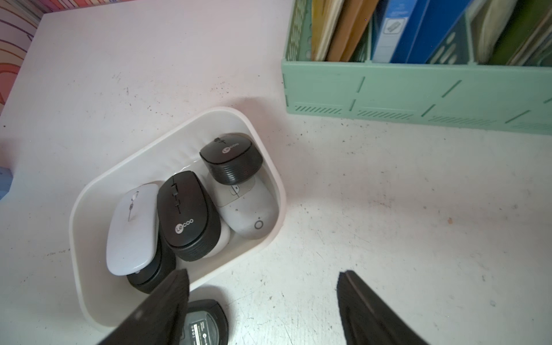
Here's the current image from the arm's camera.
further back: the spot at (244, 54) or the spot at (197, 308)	The spot at (244, 54).
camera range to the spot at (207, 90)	32.4cm.
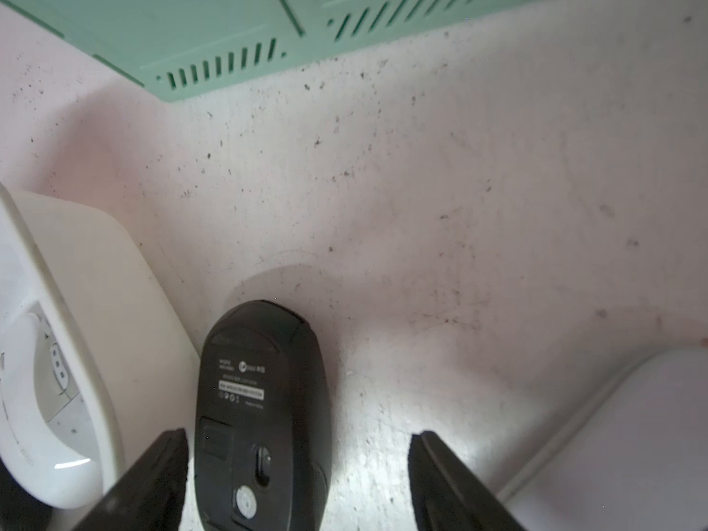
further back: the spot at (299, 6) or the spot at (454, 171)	The spot at (454, 171).
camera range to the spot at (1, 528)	15.9cm.
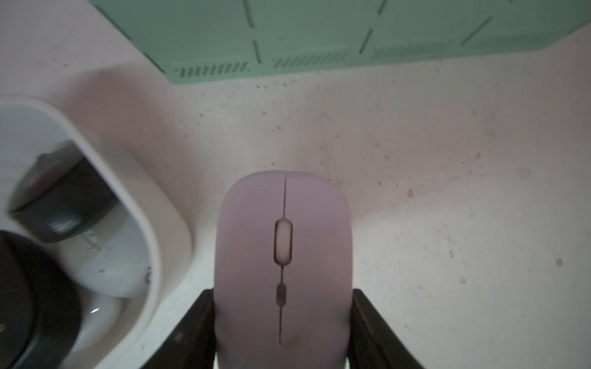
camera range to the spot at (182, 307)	17.8cm.
